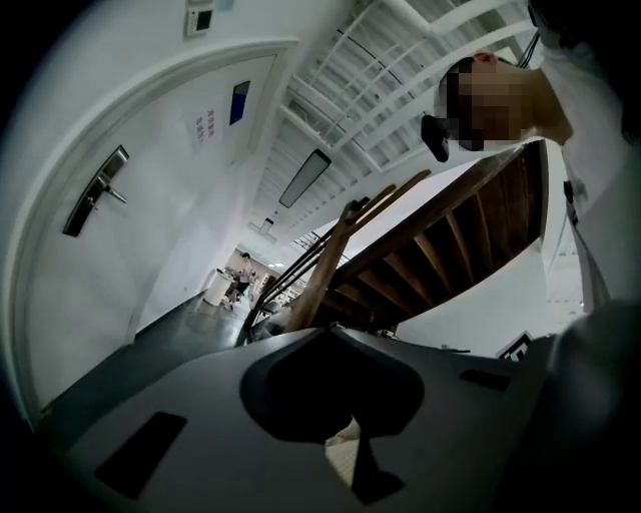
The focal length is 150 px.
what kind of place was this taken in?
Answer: indoors, in a hallway by some stairs
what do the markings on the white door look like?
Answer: there are small reddish marks grouped together on it, near a dark blue sign.
Estimate the distance from the camera to point (383, 294). (Unit: m) Just the number.
Answer: 1.41
Range to the wooden staircase near (421, 250) in m? Just the number.
Answer: 1.06
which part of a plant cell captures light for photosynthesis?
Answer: the chloroplast
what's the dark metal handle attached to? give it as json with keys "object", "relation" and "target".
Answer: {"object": "dark metal handle", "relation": "on", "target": "white door"}
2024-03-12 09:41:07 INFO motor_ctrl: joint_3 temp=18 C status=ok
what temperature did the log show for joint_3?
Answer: 18 c
